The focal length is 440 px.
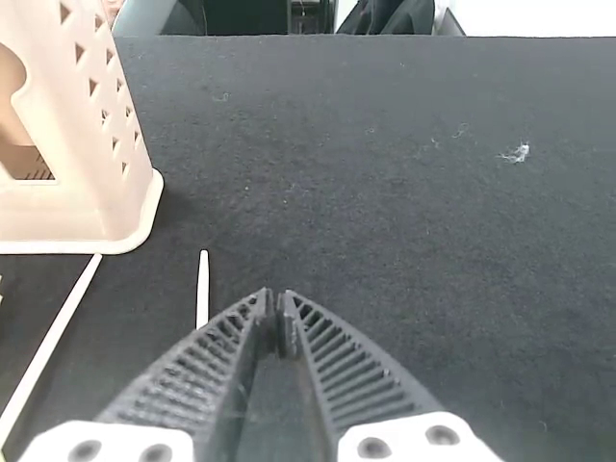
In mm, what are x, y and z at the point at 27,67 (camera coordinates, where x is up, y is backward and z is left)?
(57, -160, 100)

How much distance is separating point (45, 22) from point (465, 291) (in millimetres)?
214

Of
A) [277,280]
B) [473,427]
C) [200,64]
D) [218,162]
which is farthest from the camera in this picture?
[200,64]

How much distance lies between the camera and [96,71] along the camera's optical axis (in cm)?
19.0

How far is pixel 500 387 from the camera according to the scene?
0.637ft

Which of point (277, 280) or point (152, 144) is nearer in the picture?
point (277, 280)

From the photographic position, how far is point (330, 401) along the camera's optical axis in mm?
89

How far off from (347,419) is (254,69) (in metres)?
0.30

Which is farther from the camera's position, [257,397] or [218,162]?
[218,162]

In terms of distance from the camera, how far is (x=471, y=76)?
0.34m

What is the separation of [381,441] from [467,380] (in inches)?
5.44

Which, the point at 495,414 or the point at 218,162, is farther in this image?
the point at 218,162

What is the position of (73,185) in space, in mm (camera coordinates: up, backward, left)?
(18, -202, 105)

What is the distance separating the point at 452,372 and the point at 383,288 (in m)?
0.05

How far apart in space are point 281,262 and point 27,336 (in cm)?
12.9

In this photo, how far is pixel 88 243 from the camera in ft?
0.78

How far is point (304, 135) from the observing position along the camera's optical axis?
0.964ft

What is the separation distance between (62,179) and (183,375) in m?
0.14

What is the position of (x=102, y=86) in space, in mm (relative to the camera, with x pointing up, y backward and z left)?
(61, -194, 89)

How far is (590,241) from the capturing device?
9.42 inches

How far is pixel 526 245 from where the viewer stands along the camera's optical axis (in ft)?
0.78

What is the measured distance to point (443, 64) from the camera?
1.133ft

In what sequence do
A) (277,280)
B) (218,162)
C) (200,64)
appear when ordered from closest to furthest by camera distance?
(277,280) → (218,162) → (200,64)
